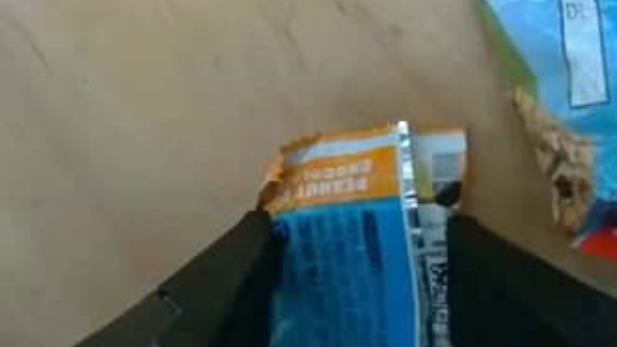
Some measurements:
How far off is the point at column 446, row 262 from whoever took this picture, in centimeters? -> 9.9
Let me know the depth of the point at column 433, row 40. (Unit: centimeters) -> 10.8
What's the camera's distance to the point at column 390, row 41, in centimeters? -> 10.9
